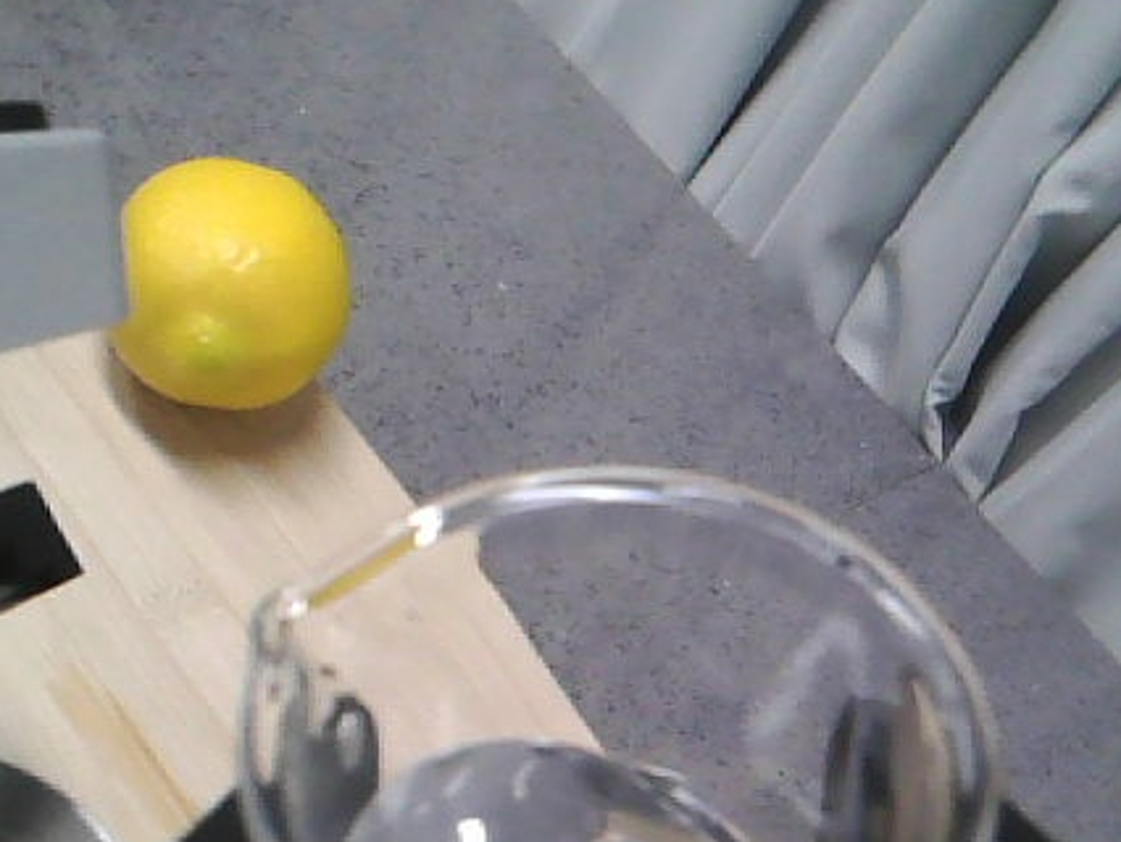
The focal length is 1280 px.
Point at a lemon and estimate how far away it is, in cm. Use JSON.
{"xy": [230, 248], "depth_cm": 32.8}
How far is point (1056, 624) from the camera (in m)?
0.610
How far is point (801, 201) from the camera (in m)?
0.662
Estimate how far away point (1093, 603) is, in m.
0.634
